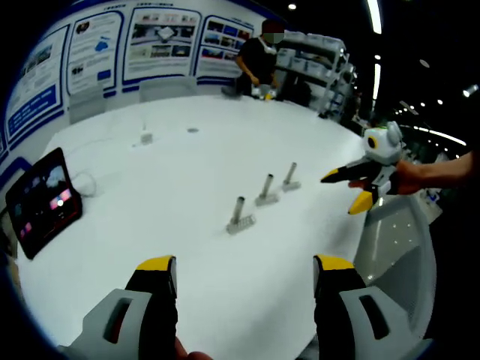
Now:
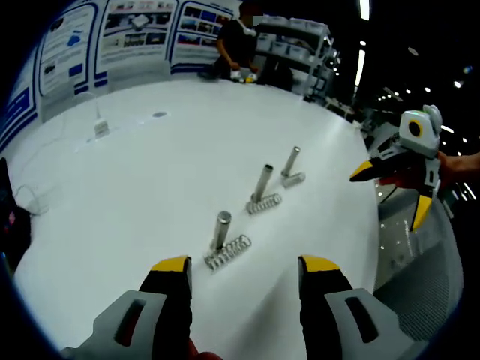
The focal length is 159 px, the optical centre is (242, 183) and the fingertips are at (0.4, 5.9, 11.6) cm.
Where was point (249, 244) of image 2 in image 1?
[255, 223]
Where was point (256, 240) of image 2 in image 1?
[259, 221]
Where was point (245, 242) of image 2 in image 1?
[253, 221]
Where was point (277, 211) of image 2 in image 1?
[277, 206]
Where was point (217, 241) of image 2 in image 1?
[235, 217]
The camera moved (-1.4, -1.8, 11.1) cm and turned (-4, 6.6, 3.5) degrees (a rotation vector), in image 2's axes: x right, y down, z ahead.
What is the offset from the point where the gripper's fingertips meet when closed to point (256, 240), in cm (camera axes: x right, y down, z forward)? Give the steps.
Match in image 1: (259, 221)
Lens distortion: small
Without the rotation = (259, 221) rotated by (4, -6.6, -3.5) degrees = (242, 209)
Shift in y = 209 - 240 = -31 px
Pixels from centre = 209 - 183 = 26 px
Depth = (focal length · move down - pixels from centre · move ahead) / shift = (159 · (-1.8) - 26 · 11.1) / (-31) = (-286.2 - 288.6) / (-31) = -574.8 / (-31) = 18.5 cm
Right of the camera ≈ 1.7 cm
Down from the camera ≈ 6.9 cm
From the fingertips = (right, down, depth) - fingertips = (1.7, 6.9, 18.5) - (0.4, 5.9, 11.6) = (1.3, 1.0, 6.9) cm
Between the fingers? no
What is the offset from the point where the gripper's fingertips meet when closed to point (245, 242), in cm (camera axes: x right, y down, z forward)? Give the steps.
Match in image 1: (253, 221)
Lens distortion: small
Without the rotation = (253, 221) rotated by (4, -6.6, -3.5) degrees = (237, 209)
Shift in y = 209 - 242 = -33 px
Pixels from centre = 209 - 183 = 26 px
Depth = (focal length · move down - pixels from centre · move ahead) / shift = (159 · (-1.8) - 26 · 11.1) / (-33) = (-286.2 - 288.6) / (-33) = -574.8 / (-33) = 17.4 cm
Right of the camera ≈ 0.4 cm
Down from the camera ≈ 6.8 cm
From the fingertips = (right, down, depth) - fingertips = (0.4, 6.8, 17.4) - (0.4, 5.9, 11.6) = (0.0, 0.9, 5.8) cm
Between the fingers? no
